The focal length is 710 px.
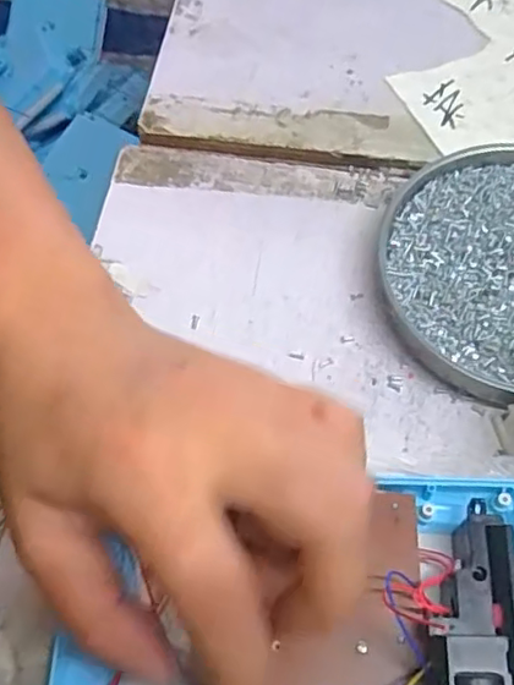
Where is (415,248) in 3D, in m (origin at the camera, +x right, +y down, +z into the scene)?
(0.078, -0.044, 0.343)

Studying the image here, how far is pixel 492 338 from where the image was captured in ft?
1.050

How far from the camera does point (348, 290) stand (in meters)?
0.347

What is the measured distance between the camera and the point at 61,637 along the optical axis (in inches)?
9.20

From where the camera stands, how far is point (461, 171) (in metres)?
0.358

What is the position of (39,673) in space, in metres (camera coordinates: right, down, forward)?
(-0.071, 0.110, 0.229)

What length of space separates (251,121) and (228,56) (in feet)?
0.183

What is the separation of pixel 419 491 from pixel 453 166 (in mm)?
180

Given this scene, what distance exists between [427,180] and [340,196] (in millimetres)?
48

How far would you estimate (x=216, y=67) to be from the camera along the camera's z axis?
0.418m

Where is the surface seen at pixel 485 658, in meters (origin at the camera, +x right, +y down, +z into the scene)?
(0.068, 0.095, 0.199)

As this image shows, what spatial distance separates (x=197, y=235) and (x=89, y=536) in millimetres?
207

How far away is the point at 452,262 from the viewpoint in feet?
1.120

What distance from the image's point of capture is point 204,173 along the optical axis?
0.387 m

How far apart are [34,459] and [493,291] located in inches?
9.05

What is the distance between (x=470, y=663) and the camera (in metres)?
0.199

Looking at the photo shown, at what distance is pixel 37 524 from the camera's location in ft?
0.656
